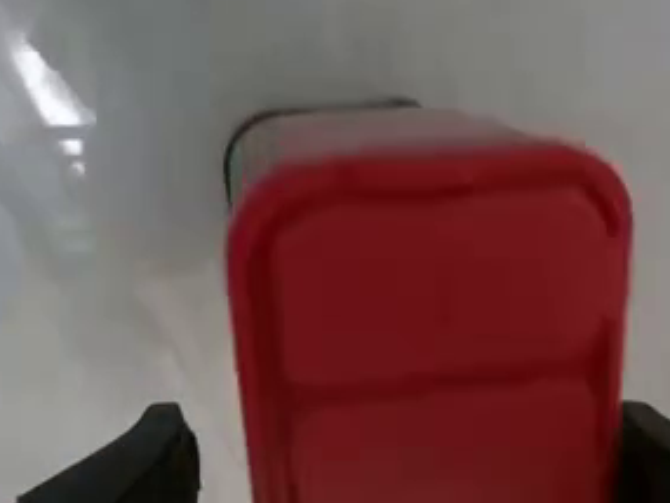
- 3D distance between the spot at 454,99 and the loose red container at 429,391: 9.7 cm
- measured depth of the loose red container at 429,391: 8.5 cm
- farther item, the spot at 271,17 vs the spot at 501,179: The spot at 271,17
- the spot at 525,344-the spot at 208,292 closer to camera: The spot at 525,344
